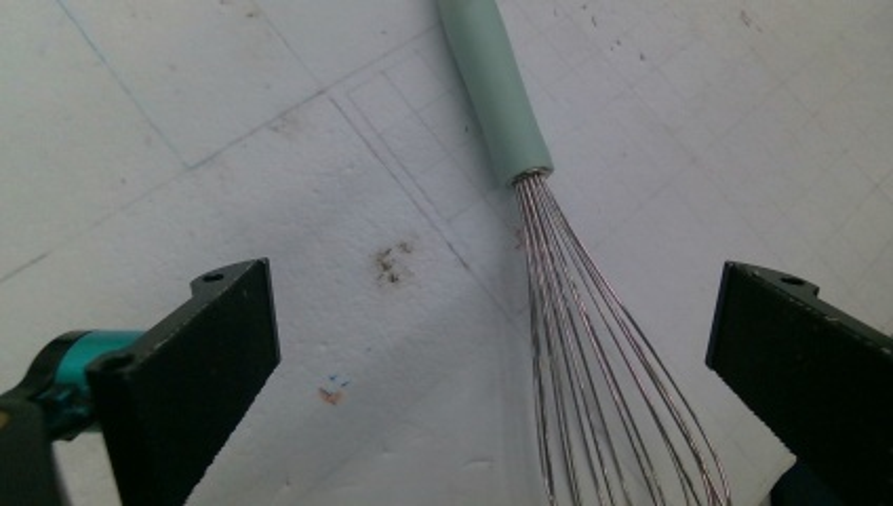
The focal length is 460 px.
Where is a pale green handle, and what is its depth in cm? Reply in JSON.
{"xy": [491, 79], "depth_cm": 18.5}
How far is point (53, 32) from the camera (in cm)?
17.7
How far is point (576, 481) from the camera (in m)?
0.17
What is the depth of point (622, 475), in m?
0.18
